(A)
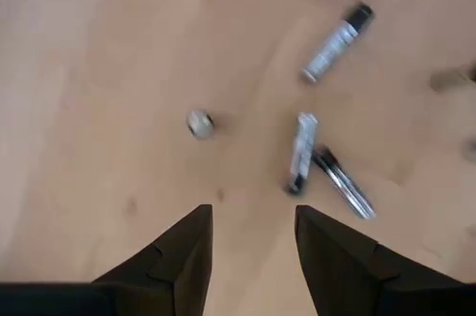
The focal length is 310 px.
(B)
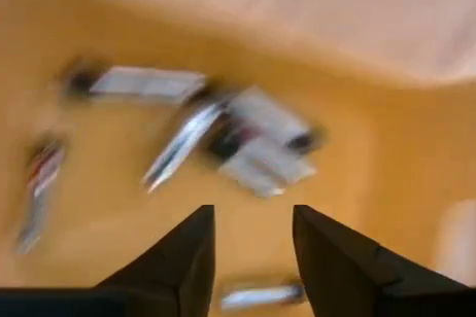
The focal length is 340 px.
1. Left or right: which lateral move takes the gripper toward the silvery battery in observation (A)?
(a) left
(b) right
b
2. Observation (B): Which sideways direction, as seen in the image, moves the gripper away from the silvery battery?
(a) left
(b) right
b
